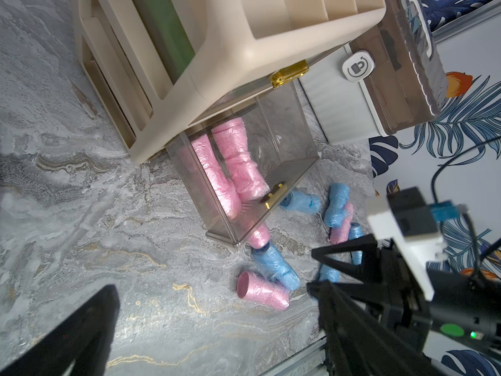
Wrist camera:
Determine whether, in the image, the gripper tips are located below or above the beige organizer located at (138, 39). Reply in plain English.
The gripper tips appear below the beige organizer located at (138, 39) in the image.
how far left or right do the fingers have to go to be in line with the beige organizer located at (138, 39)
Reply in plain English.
Around 5.9 cm to the left.
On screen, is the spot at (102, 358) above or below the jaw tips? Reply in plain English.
In the photo, the spot at (102, 358) is below the jaw tips.
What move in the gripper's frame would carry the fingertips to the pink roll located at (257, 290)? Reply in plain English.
The gripper should go 6.3 cm to the right, 23.1 cm down and 17.4 cm forward.
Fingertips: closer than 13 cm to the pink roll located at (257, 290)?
no
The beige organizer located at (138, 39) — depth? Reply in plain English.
Approximately 15.2 cm.
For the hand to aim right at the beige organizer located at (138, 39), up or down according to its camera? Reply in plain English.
Should be up.
